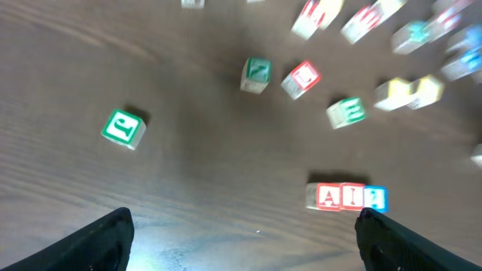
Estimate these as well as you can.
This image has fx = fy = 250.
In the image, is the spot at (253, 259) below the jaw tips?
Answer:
yes
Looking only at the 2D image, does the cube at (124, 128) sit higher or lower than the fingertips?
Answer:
higher
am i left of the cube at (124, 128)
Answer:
no
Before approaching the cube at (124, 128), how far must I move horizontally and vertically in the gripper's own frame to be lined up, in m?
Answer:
left: 0.119 m, down: 0.029 m
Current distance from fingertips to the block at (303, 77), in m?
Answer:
0.244 m
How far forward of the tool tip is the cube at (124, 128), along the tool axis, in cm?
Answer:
15.3 cm
